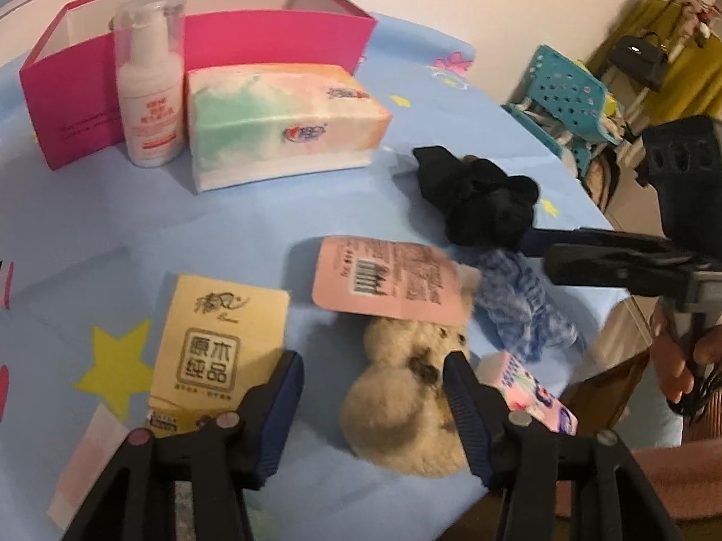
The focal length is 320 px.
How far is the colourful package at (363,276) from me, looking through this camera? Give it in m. 0.146 m
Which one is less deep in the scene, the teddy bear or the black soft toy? The teddy bear
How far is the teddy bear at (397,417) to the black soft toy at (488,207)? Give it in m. 0.139 m
